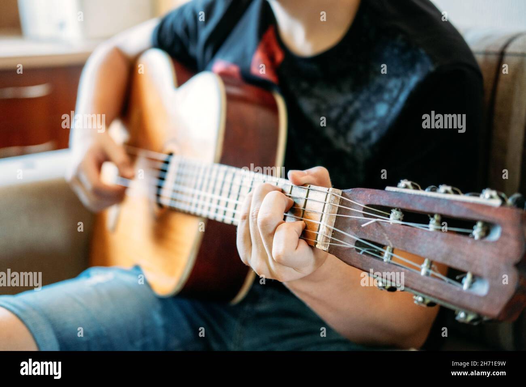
Q1. For the guitar body @ (199,138) and the guitar string @ (311,199), whose distance to the camera is larger?
A1. guitar body

Q2. gripper aperture needed for the guitar fretboard @ (232,193)? (Unit: centimeters) Digits only.
A2. 6.3

Q3. Find the distance between the guitar fretboard @ (232,193) and the camera. (Unit: centimeters) Digits only.
A3. 75.0

